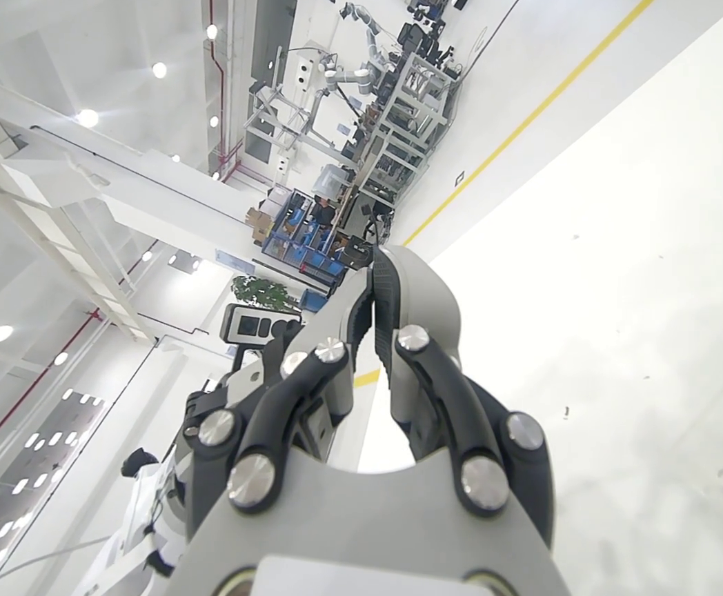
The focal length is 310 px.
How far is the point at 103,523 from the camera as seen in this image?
5.529 metres

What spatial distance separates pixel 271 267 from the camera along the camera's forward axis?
4531 millimetres

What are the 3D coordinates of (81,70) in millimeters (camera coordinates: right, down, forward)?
(-3171, -2599, 3334)

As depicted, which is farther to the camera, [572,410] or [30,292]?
[30,292]

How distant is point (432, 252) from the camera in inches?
101.91

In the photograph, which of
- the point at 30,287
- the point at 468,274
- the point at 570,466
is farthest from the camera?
the point at 30,287

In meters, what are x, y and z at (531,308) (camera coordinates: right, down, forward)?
(0.220, 0.011, 0.391)

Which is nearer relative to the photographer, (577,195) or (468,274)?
(577,195)

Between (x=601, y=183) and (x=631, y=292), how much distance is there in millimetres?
159

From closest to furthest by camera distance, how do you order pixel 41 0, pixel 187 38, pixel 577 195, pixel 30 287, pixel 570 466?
pixel 570 466 < pixel 577 195 < pixel 41 0 < pixel 187 38 < pixel 30 287

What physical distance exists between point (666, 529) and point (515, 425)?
24.6 cm

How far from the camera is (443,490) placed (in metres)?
0.065

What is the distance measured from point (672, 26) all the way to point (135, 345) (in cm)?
826.6

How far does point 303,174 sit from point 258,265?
238.2cm

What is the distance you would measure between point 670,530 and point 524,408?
142 millimetres

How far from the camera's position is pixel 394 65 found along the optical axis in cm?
384.7

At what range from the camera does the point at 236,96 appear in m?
5.596

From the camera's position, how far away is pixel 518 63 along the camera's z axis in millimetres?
2375

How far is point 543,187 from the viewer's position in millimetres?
453

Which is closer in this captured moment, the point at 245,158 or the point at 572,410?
the point at 572,410

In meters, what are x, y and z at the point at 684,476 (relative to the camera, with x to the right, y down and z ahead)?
(0.217, 0.117, 0.212)

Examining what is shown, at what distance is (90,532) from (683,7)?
28.117ft

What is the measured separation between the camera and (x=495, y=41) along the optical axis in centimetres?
309.7
